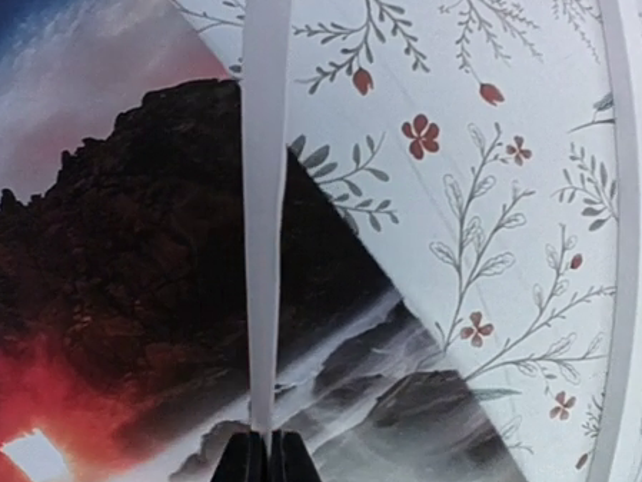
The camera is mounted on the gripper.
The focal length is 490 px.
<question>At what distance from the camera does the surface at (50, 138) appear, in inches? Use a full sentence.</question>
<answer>Seen from the camera, the surface at (50, 138) lies at a depth of 6.1 in.</answer>
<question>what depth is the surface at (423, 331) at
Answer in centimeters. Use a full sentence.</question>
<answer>Measured from the camera, the surface at (423, 331) is 18.1 cm away.</answer>
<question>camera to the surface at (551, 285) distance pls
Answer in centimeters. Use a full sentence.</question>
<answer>The range from the camera to the surface at (551, 285) is 19.4 cm.</answer>
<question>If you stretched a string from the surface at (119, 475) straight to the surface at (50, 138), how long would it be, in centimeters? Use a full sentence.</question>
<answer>Measured point to point, the surface at (119, 475) and the surface at (50, 138) are 12.9 cm apart.</answer>
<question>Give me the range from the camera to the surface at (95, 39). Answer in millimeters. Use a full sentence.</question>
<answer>In this image, the depth of the surface at (95, 39) is roughly 160 mm.</answer>
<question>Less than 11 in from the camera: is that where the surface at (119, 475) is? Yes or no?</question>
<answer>Yes</answer>
